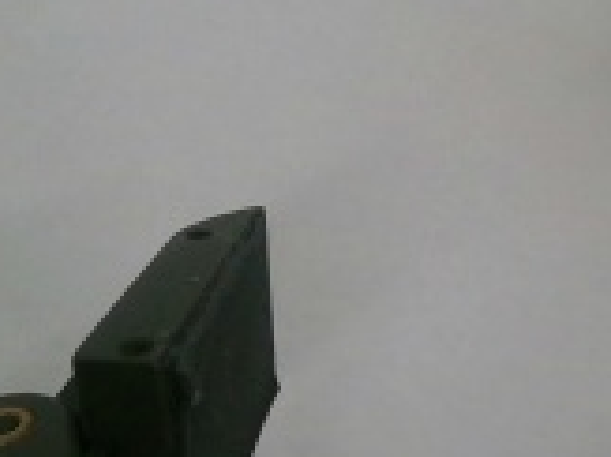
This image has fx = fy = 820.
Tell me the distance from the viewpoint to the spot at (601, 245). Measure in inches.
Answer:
Close to 8.4 in.
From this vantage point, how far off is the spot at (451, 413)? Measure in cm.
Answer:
It's 17.4 cm away.
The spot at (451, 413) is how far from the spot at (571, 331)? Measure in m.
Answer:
Roughly 0.043 m in a straight line.
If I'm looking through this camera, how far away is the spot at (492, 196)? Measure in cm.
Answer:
Roughly 20.8 cm.
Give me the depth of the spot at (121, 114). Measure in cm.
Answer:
Estimated at 18.4 cm.
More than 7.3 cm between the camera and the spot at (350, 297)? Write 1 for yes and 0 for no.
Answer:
1
